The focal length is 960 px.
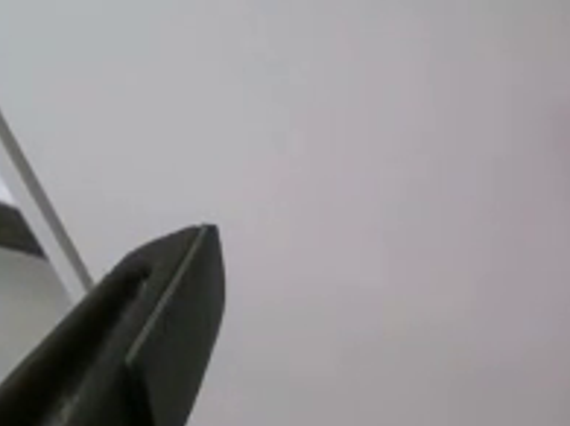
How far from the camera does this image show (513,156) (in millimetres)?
266

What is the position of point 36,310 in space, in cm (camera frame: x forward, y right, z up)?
(102.6, -23.7, -10.0)

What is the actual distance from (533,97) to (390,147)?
0.169ft

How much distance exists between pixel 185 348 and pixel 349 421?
1.045ft

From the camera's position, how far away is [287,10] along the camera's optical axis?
10.33 inches

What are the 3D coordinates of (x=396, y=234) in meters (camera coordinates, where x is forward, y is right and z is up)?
(0.313, 0.037, -0.007)

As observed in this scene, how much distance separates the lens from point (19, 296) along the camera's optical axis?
3.413 feet

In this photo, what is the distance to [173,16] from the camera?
28.2cm

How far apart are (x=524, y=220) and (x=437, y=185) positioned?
0.094 feet

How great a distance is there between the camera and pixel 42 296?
1.033 m

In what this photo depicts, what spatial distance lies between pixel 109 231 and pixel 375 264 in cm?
10.6

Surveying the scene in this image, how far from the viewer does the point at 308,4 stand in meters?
0.258

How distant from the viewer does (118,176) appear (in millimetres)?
351

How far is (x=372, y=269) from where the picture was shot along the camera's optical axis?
13.14 inches

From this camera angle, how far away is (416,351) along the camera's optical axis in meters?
0.362

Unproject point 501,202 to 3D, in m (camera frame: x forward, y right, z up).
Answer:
(0.282, 0.065, 0.004)

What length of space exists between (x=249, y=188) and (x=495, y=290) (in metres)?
0.088
